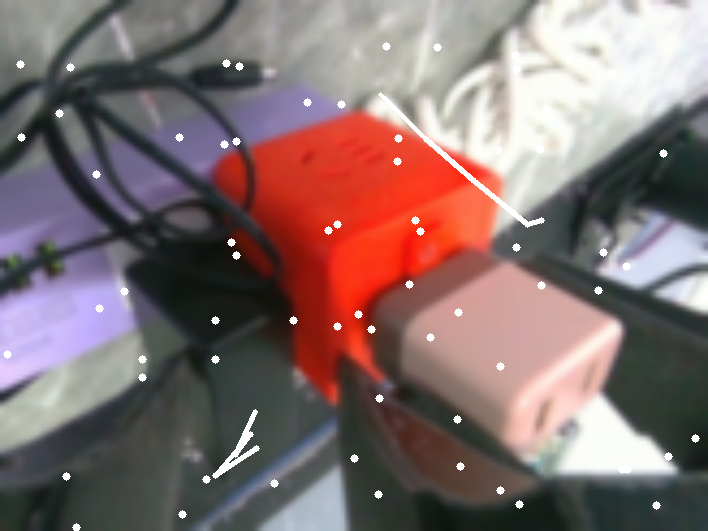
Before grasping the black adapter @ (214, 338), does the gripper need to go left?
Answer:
yep
